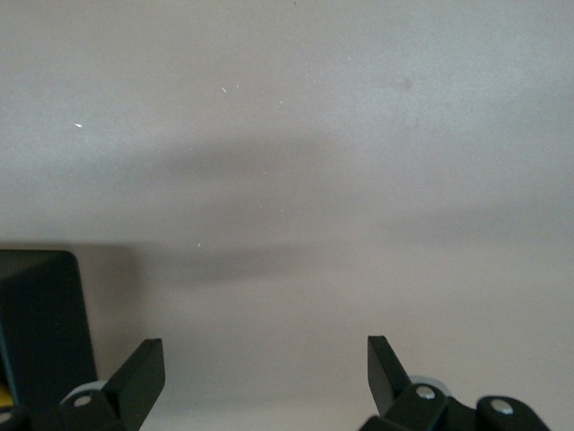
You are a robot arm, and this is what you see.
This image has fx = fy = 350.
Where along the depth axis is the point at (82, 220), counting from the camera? About 33.0 centimetres from the camera.
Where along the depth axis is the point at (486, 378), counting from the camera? About 34.6 centimetres from the camera.
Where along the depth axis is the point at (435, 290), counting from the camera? About 32.5 centimetres from the camera.
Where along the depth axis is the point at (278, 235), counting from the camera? About 32.1 centimetres from the camera.
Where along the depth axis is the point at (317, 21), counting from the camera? About 27.4 centimetres from the camera.
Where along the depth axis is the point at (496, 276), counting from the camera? About 31.8 centimetres from the camera.
